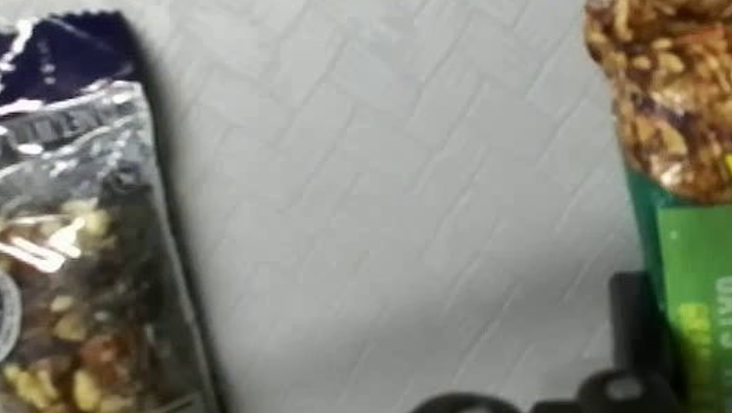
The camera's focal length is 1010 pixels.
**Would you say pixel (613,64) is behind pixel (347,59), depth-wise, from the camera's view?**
no

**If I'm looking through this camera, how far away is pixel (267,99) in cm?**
18.3 centimeters

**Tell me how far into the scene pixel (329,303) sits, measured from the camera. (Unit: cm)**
18.6 centimeters

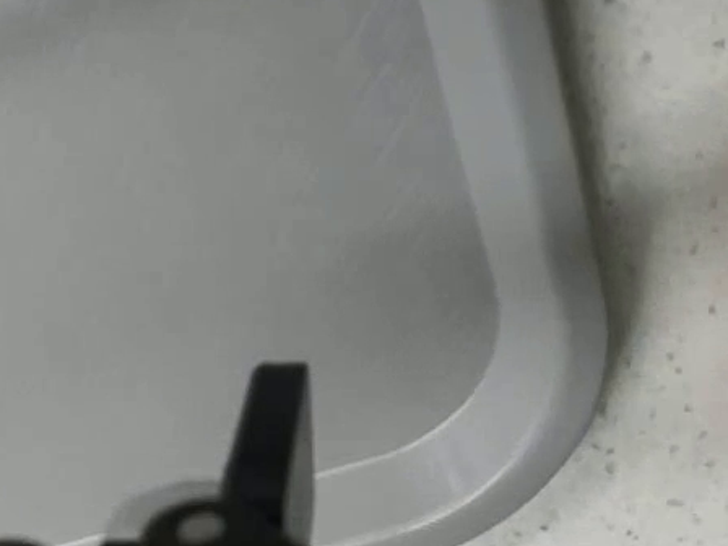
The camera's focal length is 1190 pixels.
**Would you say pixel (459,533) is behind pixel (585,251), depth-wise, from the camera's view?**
yes

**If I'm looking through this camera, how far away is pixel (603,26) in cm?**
22.1 centimeters

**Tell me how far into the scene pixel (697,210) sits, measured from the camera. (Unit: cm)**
24.3 centimeters

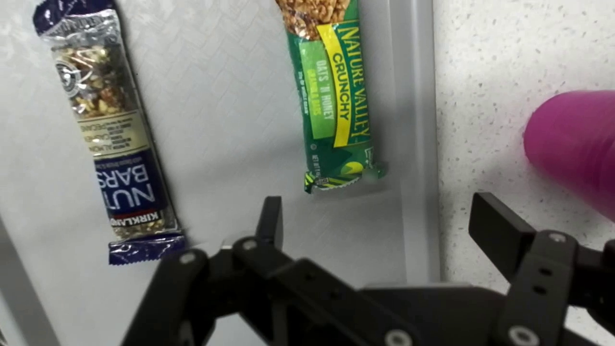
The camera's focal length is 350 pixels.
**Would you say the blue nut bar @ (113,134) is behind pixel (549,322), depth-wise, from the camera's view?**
yes

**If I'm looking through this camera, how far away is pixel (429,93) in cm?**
21.0 centimeters

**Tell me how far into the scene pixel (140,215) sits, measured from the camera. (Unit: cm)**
21.7 centimeters

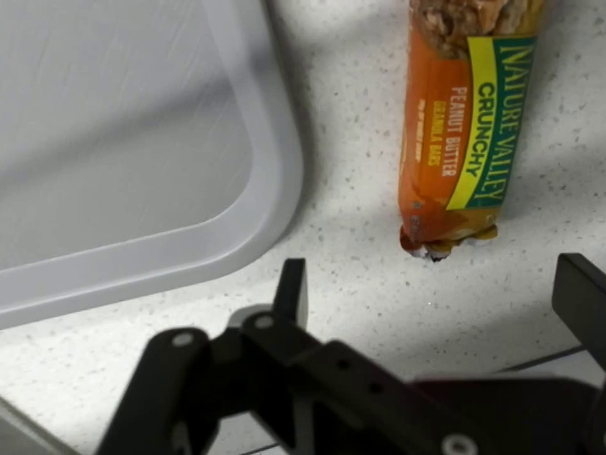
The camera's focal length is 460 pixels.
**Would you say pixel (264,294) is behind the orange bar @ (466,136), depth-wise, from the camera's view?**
yes

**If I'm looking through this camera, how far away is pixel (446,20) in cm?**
13.9 centimeters

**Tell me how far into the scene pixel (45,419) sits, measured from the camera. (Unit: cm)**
29.0 centimeters

